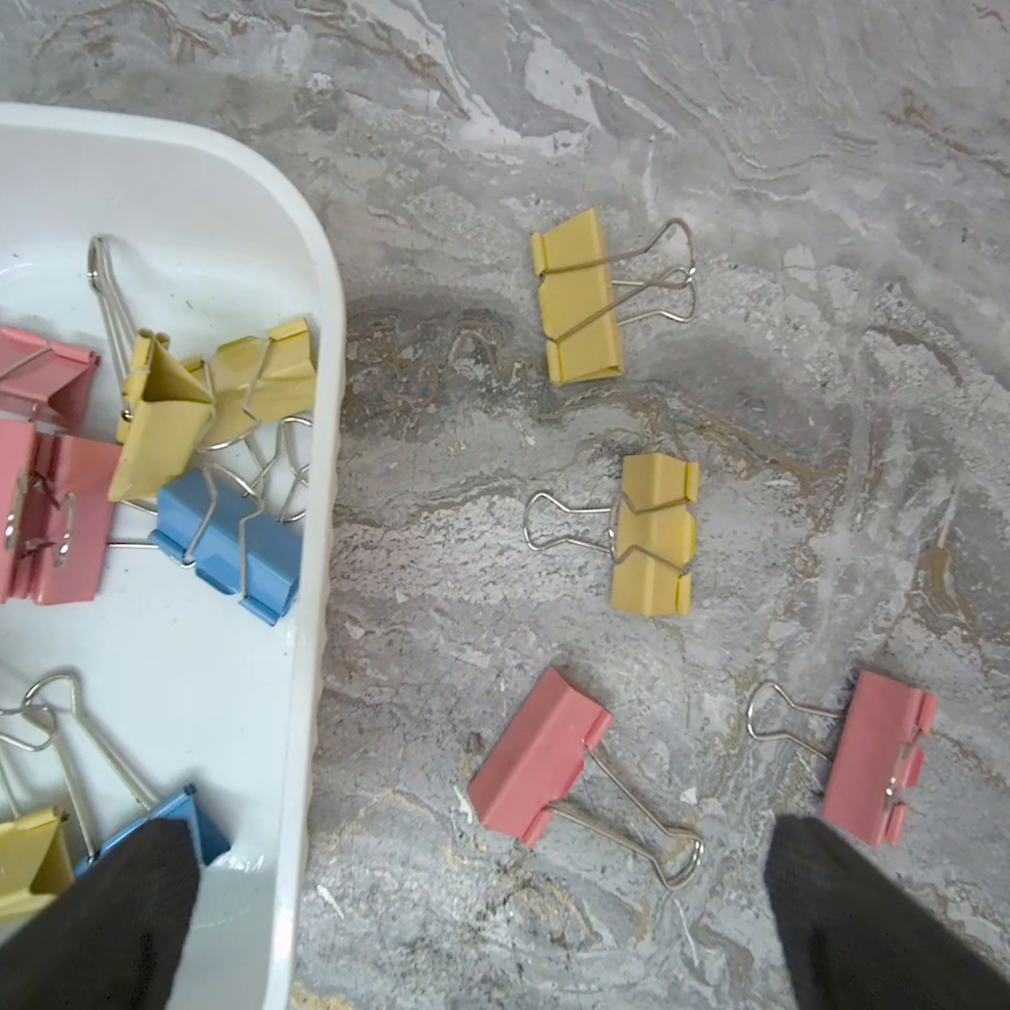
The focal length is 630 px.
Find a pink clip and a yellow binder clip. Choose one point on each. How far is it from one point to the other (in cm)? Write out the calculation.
Pink clip: at (42, 369), depth ≈ 20.8 cm
Yellow binder clip: at (576, 291), depth ≈ 21.8 cm
Gap across the image ≈ 17.8 cm
Depth gap = 21.8 − 20.8 = 1.0 cm
Distance = √(gap across the image² + depth gap²) = √(17.8² + 1.0²) = 17.8 cm
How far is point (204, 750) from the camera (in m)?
0.22
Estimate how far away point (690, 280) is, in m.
0.23
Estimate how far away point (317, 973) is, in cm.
21.8
